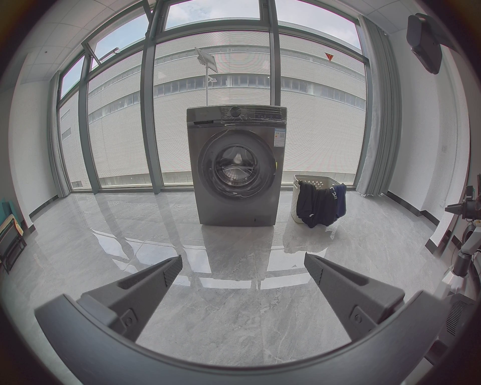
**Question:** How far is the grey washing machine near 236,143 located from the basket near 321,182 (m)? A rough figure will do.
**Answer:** 0.86 m

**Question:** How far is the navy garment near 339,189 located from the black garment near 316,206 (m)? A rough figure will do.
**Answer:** 0.23 m

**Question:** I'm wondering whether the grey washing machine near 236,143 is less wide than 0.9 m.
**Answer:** yes

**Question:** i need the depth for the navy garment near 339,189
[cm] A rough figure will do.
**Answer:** 82 cm

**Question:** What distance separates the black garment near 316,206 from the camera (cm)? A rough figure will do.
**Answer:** 88 cm

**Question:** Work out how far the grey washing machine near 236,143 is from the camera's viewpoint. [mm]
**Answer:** 738 mm

